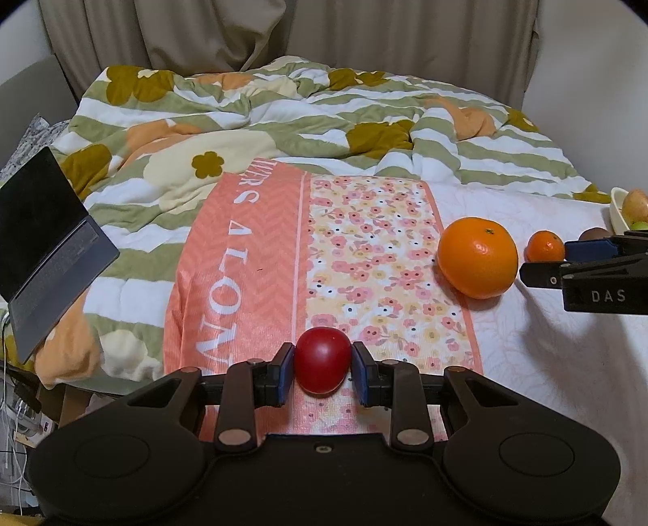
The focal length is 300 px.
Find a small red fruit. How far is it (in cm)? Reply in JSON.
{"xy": [322, 353], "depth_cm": 14.0}
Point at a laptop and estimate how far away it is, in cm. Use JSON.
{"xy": [66, 234], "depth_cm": 47.3}
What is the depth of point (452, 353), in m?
0.170
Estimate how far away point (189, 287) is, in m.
0.172
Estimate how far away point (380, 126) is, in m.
0.647
